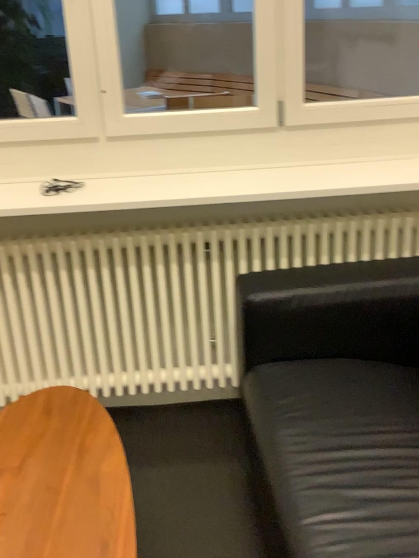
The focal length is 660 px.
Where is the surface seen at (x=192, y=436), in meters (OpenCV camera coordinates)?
(-0.06, 0.56, 2.41)

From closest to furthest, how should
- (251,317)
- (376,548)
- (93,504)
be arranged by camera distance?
(376,548) → (93,504) → (251,317)

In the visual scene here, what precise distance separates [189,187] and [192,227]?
0.51 ft

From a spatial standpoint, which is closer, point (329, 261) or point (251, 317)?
point (251, 317)

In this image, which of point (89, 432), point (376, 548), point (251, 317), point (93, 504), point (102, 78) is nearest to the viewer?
point (376, 548)

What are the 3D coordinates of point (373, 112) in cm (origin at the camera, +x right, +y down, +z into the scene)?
(56, -57, 222)

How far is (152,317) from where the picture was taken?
2.31m

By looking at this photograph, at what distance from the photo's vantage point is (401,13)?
10.5 feet

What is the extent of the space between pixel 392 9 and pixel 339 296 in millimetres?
2073

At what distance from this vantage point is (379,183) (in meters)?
2.02

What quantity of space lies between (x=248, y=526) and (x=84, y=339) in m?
0.81

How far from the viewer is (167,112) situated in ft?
7.41

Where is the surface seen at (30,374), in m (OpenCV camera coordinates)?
(-0.62, 0.33, 2.35)

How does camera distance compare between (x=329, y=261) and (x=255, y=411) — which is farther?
(x=329, y=261)

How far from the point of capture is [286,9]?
2.10 metres

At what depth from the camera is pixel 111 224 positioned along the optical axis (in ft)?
7.03

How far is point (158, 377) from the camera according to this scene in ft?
7.77

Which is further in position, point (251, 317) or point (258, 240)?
point (258, 240)

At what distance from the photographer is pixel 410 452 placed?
1.62 metres

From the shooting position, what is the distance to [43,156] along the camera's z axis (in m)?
2.28

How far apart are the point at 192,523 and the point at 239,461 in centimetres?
32

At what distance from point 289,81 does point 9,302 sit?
1.20m

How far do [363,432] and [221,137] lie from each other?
3.65 feet
